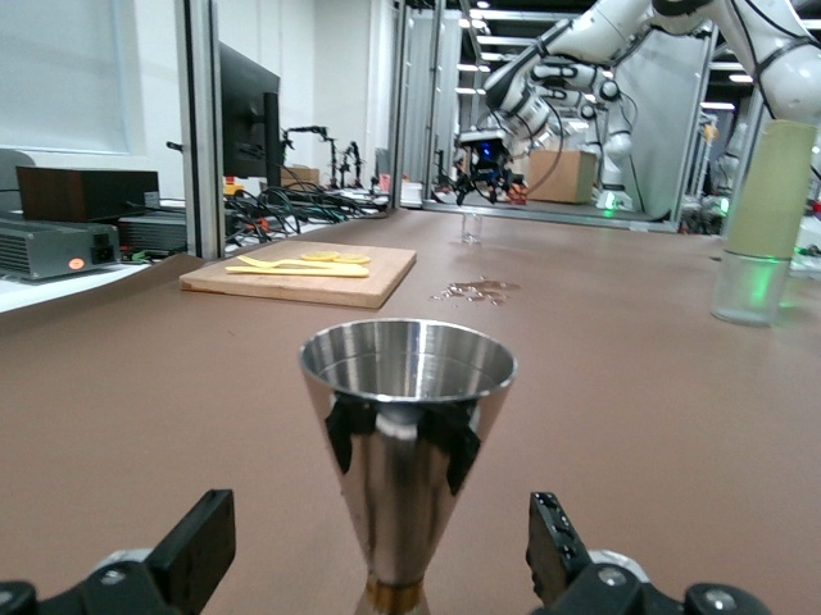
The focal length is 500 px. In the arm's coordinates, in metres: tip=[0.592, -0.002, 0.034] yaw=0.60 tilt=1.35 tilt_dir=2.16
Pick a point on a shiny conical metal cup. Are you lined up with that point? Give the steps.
Shiny conical metal cup: at (382, 432)
Going straight down, the gripper lands at: (384, 500)
Error right in the image ~ 0.001 m
Error up in the image ~ -0.038 m, ignoring height (the point only appears above the landing spot because of the viewpoint)
Image right, in the arm's axes = (cos(yaw), sin(yaw)) = (cos(0.60), sin(0.60)) = (0.825, 0.565)
Image up, in the arm's axes = (-sin(yaw), cos(yaw)) = (-0.565, 0.825)
Move = error right * image right + error up * image up = 0.001 * (0.825, 0.565) + (-0.038) * (-0.565, 0.825) = (0.022, -0.031) m
New position = tip + move = (0.592, -0.002) + (0.022, -0.031) = (0.614, -0.033) m
Distance to move = sqrt(0.022**2 + (-0.031)**2) = 0.038 m
Lined up (within 0.02 m)? 0.038 >= 0.02, so no
